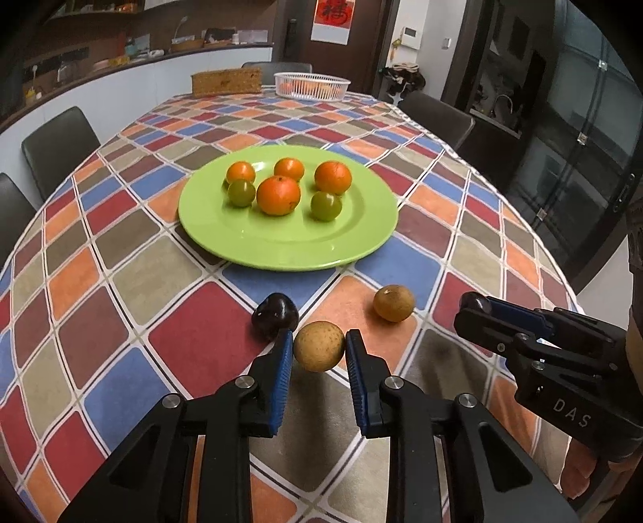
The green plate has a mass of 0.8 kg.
If you measured from the camera, would the green plate located at x=281, y=246 or the dark purple fruit located at x=274, y=316 be closer?
the dark purple fruit

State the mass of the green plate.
The green plate has a mass of 0.8 kg.

Does point x=368, y=295 lie farther from the camera than point x=437, y=244?
no

Between the woven box located at x=226, y=81 and the tan round fruit located at x=320, y=351, what's closest to the camera?
the tan round fruit

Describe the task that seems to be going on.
The gripper seems to be picking up small round fruits and sorting them onto a plate.

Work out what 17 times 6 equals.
It equals 102.

the depth at point x=484, y=152? In inches, please. Round it.
67 in

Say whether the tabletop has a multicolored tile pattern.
Yes, it does.

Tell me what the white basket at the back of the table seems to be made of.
The white basket seems to be made of plastic.

